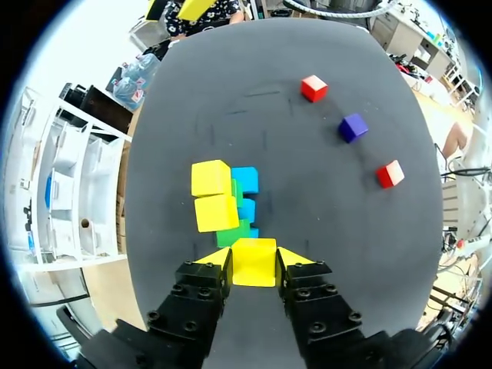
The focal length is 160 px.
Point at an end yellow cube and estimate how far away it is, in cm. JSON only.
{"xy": [211, 176], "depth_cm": 14.1}
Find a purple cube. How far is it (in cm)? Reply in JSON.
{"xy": [352, 127], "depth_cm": 18.1}
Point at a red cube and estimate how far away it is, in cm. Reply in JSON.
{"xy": [313, 88], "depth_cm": 19.8}
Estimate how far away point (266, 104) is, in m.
0.240
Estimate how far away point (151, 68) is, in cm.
102.7
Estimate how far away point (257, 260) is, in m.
0.105
